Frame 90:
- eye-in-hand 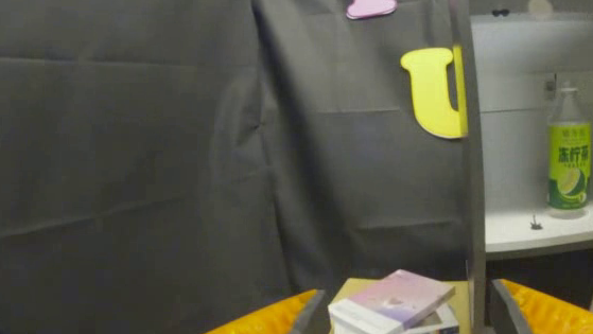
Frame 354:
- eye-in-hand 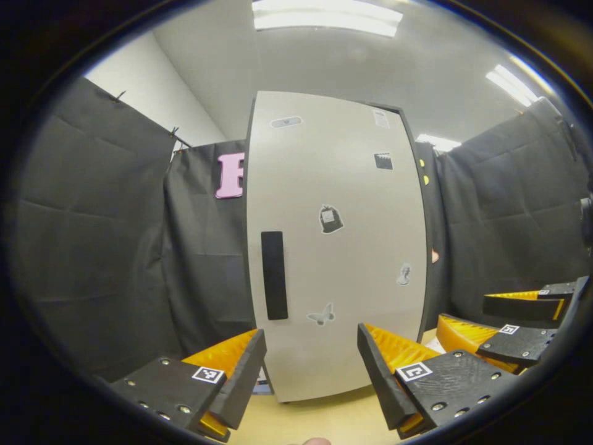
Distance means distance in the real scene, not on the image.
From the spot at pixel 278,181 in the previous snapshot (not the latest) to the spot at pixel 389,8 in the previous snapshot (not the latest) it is 30.3 inches.
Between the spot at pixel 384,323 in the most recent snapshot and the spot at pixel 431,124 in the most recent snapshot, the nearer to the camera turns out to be the spot at pixel 384,323 in the most recent snapshot.
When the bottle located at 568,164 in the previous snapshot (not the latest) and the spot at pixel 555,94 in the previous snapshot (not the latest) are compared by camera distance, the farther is the spot at pixel 555,94 in the previous snapshot (not the latest).
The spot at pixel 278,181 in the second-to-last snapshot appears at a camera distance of 46.0 inches.
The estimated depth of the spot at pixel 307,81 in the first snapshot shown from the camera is 42.8 inches.
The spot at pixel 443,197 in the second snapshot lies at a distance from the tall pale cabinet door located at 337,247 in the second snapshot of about 45.6 inches.
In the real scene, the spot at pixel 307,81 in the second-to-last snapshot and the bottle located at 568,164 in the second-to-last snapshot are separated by 34.3 inches, point to point.
